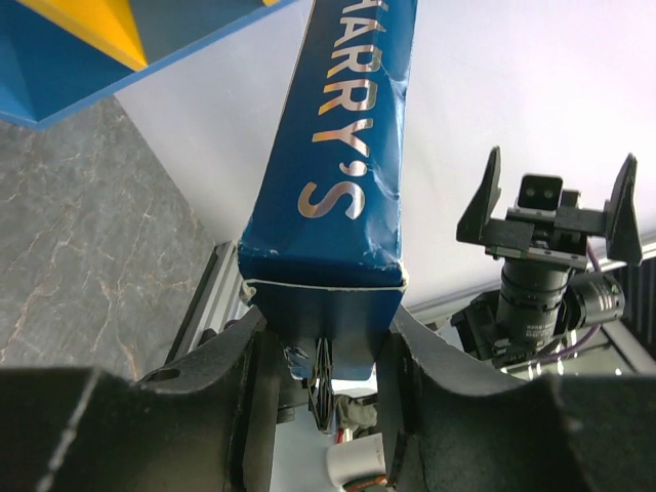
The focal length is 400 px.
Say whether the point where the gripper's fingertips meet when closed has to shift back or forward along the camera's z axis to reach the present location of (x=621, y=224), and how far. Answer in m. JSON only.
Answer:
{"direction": "forward", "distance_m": 0.142}

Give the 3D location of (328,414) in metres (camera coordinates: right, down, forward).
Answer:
(-0.002, 0.047, 0.111)

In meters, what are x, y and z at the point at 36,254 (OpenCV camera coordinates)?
(-0.264, 0.006, 0.352)

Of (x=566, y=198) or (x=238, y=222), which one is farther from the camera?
(x=238, y=222)

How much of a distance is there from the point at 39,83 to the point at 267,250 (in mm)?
438

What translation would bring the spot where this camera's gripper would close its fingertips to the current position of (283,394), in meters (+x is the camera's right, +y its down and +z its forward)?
(-0.051, 0.134, 0.269)

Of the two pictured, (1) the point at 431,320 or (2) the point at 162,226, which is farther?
(1) the point at 431,320

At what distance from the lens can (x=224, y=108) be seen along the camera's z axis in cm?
58.6

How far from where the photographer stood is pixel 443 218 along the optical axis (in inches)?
28.01

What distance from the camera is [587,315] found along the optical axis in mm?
393

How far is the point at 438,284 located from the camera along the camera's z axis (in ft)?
2.610

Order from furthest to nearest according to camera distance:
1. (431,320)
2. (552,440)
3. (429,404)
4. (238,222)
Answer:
(431,320)
(238,222)
(429,404)
(552,440)

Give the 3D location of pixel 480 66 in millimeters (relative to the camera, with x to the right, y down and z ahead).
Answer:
(209, -259, 570)

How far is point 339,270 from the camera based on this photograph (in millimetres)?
77

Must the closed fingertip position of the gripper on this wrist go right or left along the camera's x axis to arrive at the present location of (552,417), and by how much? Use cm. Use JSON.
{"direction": "right", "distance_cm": 2.0}

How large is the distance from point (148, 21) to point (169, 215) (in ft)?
0.893

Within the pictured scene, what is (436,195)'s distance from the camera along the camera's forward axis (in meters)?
0.685

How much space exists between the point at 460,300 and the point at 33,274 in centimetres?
69.0

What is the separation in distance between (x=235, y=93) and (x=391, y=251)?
56.8 centimetres

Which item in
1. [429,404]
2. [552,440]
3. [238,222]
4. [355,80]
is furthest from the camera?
[238,222]

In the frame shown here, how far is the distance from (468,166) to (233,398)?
65.1cm

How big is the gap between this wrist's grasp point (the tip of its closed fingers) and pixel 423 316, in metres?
0.695

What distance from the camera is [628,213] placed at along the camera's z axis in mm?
287

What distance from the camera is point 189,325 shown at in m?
0.534

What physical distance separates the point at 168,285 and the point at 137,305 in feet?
0.223

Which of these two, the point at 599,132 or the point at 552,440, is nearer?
the point at 552,440

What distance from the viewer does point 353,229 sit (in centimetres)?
7.9
